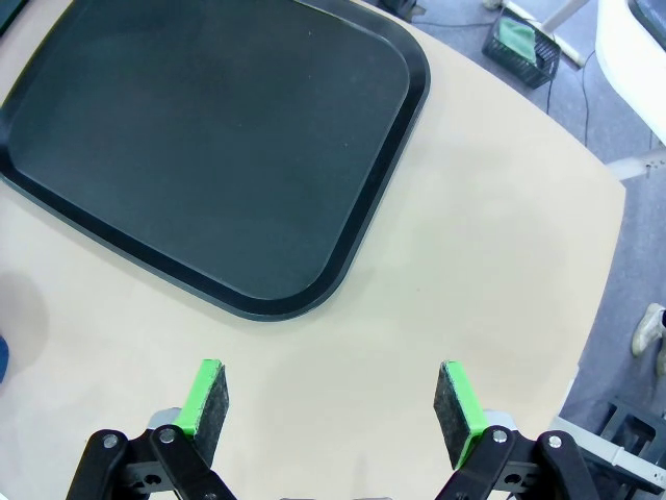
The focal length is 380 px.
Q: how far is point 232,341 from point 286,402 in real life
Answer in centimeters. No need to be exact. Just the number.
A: 6
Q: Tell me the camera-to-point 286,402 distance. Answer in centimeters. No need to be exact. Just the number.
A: 27
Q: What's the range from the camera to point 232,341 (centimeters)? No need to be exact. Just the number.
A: 26
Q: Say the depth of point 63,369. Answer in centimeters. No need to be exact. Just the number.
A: 24
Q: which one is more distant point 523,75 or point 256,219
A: point 523,75
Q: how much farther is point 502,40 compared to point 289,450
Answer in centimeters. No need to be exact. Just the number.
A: 90
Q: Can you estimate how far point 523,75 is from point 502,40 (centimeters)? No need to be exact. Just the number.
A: 16
